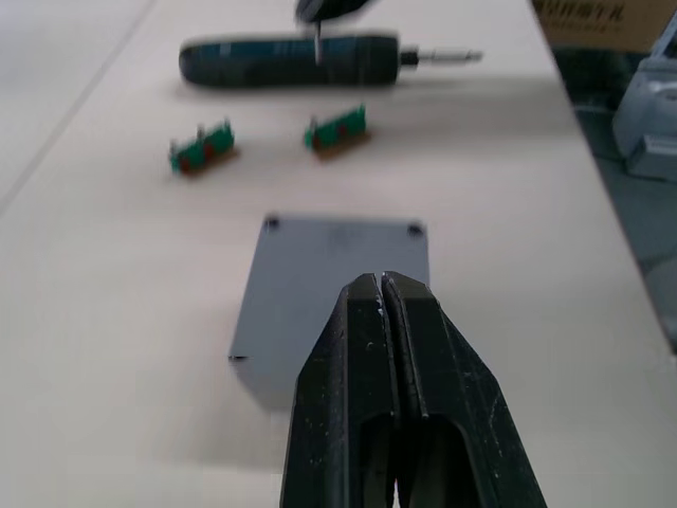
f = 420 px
The photo places pixel <206, 84> at a depth of 13.2 inches.
Measured from the camera, the farther of the dark electric screwdriver at <291, 61> and pixel <221, 455> is the dark electric screwdriver at <291, 61>.
The depth of pixel <402, 52> is 12.6 inches.
From the viewpoint of this photo, pixel <271, 307> is 6.3 inches away.
